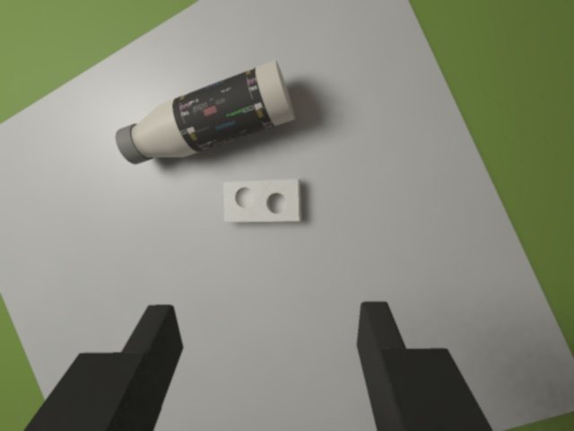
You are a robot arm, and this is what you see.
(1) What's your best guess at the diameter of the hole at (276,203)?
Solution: 1.7 cm.
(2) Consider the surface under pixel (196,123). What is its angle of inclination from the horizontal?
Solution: 23°.
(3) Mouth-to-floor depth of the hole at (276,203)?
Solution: 0.9 cm.
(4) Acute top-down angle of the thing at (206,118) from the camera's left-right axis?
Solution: 16°.
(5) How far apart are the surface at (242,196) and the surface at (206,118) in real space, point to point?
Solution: 6.7 cm.
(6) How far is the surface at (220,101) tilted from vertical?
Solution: 89°.
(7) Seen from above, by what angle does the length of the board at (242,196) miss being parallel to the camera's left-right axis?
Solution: 1°.
